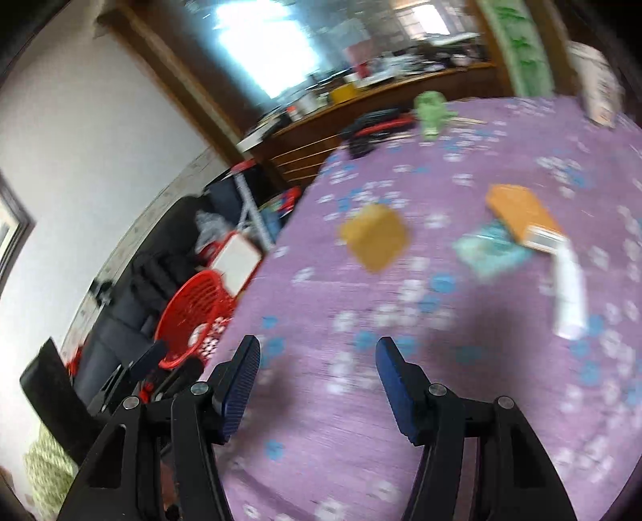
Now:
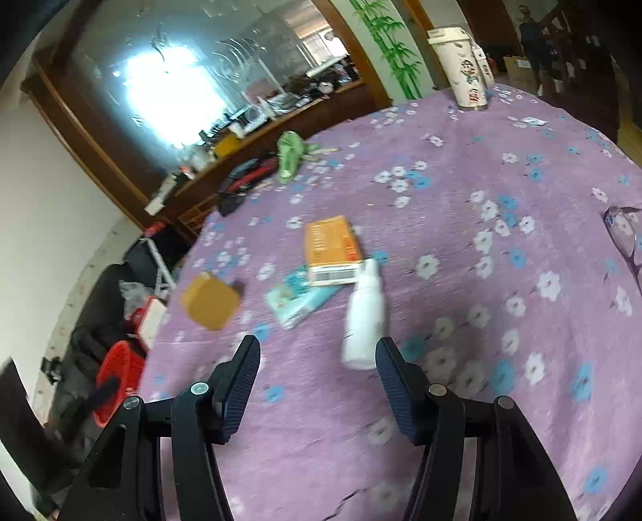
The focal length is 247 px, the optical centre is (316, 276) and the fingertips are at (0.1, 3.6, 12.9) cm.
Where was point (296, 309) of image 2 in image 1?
[500, 266]
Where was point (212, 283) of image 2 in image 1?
[388, 219]
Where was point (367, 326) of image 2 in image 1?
[582, 297]
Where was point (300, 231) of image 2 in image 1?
[472, 189]
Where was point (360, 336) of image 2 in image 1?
[579, 306]
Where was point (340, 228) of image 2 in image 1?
[533, 198]
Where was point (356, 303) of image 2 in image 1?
[568, 272]
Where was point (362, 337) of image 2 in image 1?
[580, 307]
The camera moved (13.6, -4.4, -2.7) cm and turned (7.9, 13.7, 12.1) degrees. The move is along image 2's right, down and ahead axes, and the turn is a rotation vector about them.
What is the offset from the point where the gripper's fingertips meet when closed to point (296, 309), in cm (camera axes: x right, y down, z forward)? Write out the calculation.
In image 1: (500, 266)
Lens distortion: too large to triangulate
Estimated depth: about 24.0 cm
Right of the camera = (x - centre x) * depth / focal length = (296 - 316) * 24.0 / 247 = -1.9 cm
Down from the camera = (y - centre y) * depth / focal length = (309 - 276) * 24.0 / 247 = 3.2 cm
Offset = (right, down, depth) - fingertips = (-1.9, 3.2, 24.0) - (0.1, 3.6, 12.9) = (-2.0, -0.4, 11.1) cm
Between the fingers? no
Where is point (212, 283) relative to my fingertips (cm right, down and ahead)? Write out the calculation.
In image 1: (388, 219)
Lens distortion: too large to triangulate
Estimated depth: about 28.5 cm
Right of the camera: about -12.9 cm
Down from the camera: about 0.8 cm
Offset = (right, down, depth) - fingertips = (-12.9, 0.8, 28.5) - (0.1, 3.6, 12.9) = (-13.0, -2.8, 15.6) cm
Between the fingers? no
